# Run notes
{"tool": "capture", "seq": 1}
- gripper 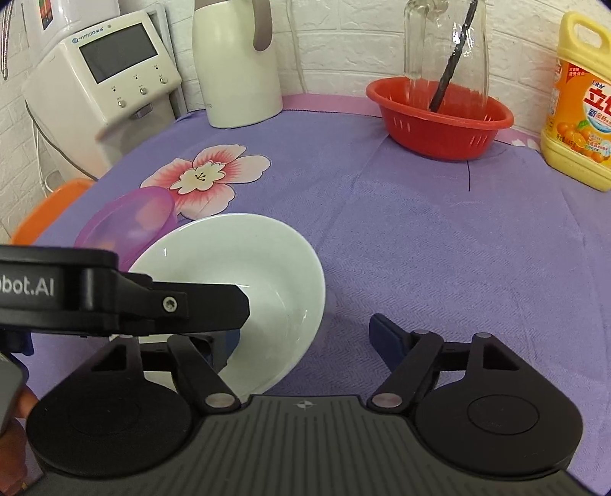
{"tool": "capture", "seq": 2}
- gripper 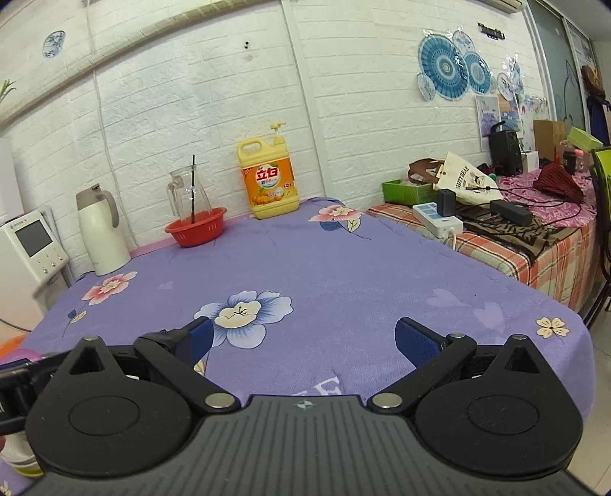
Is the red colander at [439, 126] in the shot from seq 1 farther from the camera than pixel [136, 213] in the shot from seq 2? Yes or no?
no

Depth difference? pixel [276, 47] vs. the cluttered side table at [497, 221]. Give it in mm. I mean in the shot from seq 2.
approx. 124 mm

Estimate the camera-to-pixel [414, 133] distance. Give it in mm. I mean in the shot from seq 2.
approx. 956 mm

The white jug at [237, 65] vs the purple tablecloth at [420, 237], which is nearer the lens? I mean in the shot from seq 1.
the purple tablecloth

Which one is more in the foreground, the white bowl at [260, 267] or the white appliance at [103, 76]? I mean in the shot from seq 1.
the white bowl

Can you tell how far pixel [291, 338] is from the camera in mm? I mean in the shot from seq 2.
approx. 284 mm

